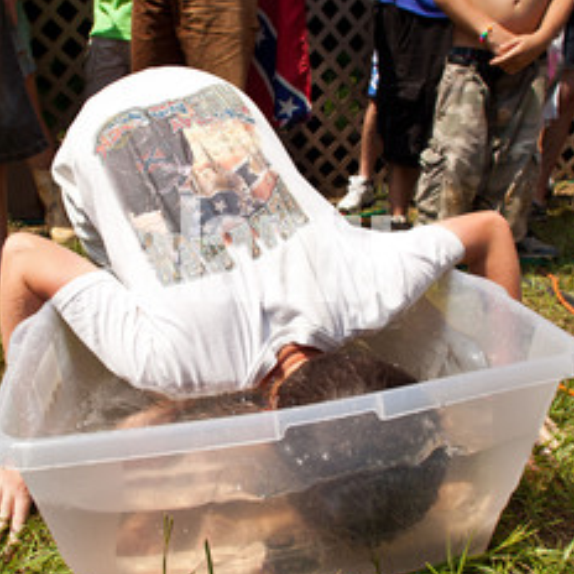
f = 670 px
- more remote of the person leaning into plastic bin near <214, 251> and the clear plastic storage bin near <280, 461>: person leaning into plastic bin
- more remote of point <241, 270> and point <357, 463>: point <241, 270>
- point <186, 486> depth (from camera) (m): 0.68
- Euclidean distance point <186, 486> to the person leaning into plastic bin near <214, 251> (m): 0.30
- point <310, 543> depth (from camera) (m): 0.72
